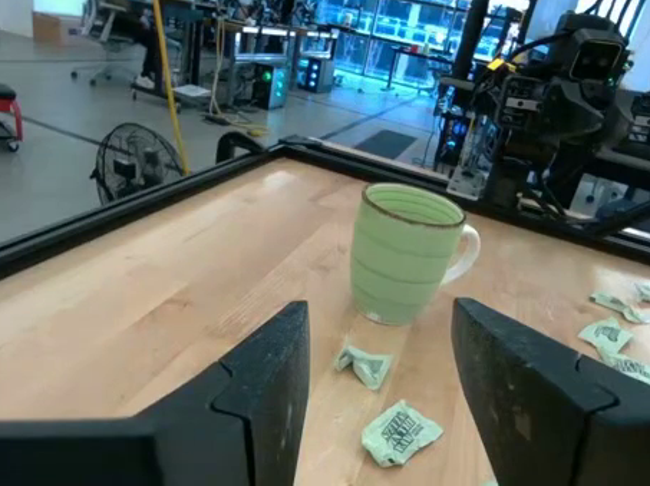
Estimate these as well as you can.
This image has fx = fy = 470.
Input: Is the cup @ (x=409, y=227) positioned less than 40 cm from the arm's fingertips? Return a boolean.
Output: true
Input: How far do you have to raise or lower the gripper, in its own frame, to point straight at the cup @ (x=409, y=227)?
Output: 6.0 cm down
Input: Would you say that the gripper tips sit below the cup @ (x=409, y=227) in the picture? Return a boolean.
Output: true
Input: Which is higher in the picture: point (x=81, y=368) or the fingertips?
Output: the fingertips
